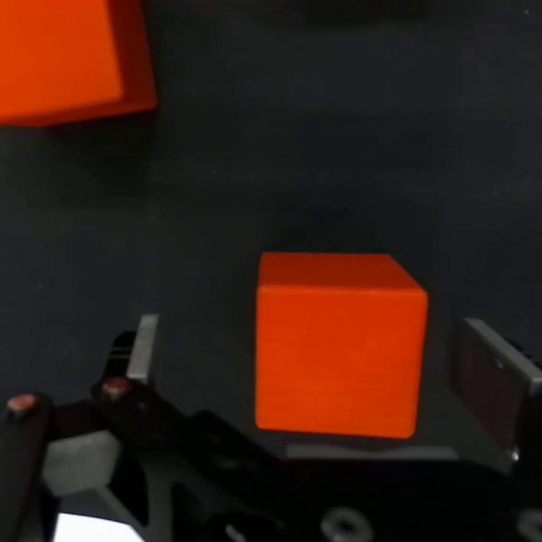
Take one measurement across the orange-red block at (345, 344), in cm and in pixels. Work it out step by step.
Physical size ≈ 4.9 cm
Edges: (256, 343), (422, 346)
Apparent size = sqrt((422 - 256)^2 + (346 - 343)^2) = 166 px
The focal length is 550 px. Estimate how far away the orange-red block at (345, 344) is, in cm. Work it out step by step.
Distance = focal length * physical size / apparent size = 550 * 4.9 / 166 = 16.2 cm
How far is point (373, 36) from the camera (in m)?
0.201
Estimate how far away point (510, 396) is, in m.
0.128
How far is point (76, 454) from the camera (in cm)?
10.8
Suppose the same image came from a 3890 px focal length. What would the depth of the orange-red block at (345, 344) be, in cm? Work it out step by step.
Distance = focal length * physical size / apparent size = 3890 * 4.9 / 166 = 114.8 cm
